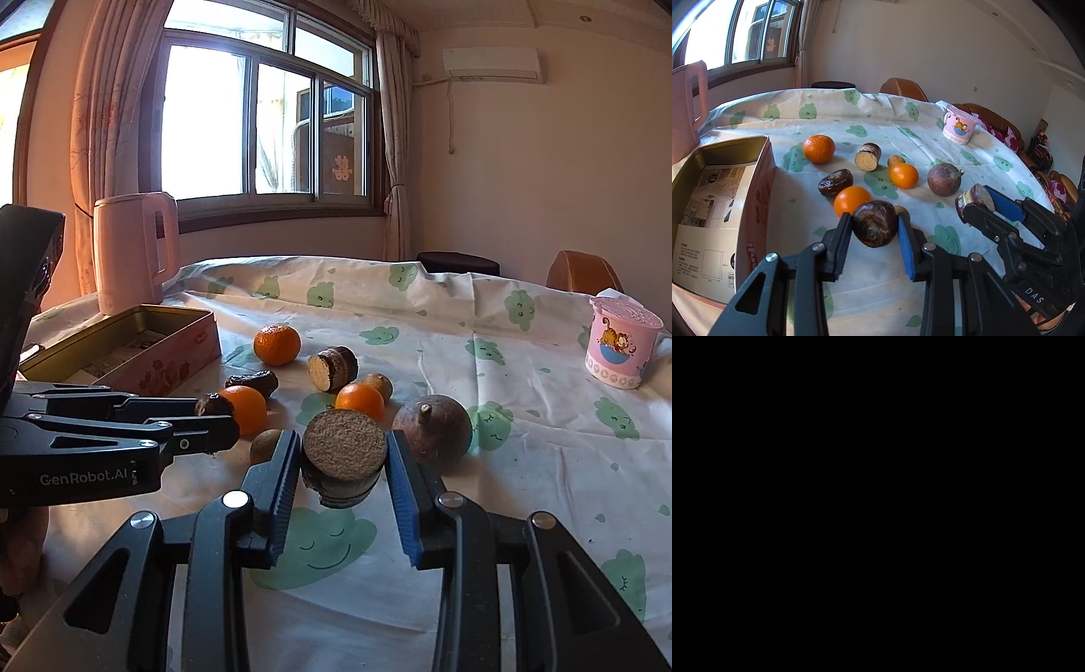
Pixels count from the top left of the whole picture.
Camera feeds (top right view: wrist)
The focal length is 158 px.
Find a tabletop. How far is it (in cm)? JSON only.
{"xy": [904, 134], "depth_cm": 34.9}
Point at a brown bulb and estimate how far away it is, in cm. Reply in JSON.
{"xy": [874, 226], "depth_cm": 10.7}
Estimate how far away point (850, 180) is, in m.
0.171
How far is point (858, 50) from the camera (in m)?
1.783
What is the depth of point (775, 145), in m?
0.228
